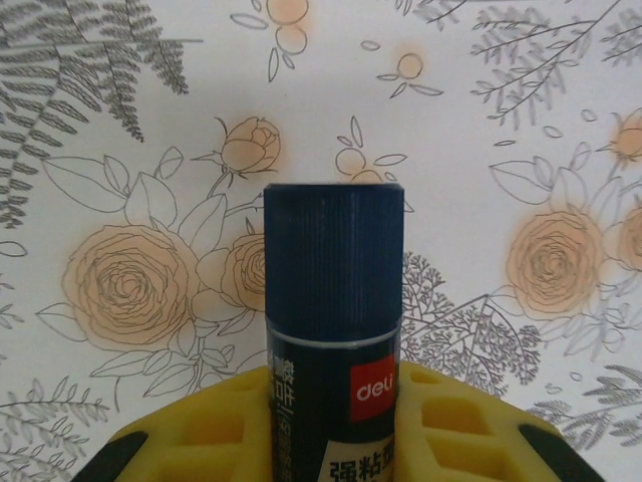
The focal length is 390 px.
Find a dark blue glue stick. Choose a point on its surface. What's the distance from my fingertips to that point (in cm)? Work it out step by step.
Where the fingertips would meet: at (331, 384), depth ~ 9.4 cm
Dark blue glue stick: at (333, 235), depth ~ 5.9 cm
Forward = object depth - fingertip depth = 5.9 - 9.4 = -3.5 cm
Right of the fingertips ~ 0.0 cm
Down from the fingertips ~ -3.5 cm
Total distance = sqrt(forward**2 + right**2 + down**2) = sqrt((-3.5)**2 + 0.0**2 + (-3.5)**2) = 4.9 cm
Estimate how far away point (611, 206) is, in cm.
14.5
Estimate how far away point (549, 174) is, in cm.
14.0
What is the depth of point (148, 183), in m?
0.119
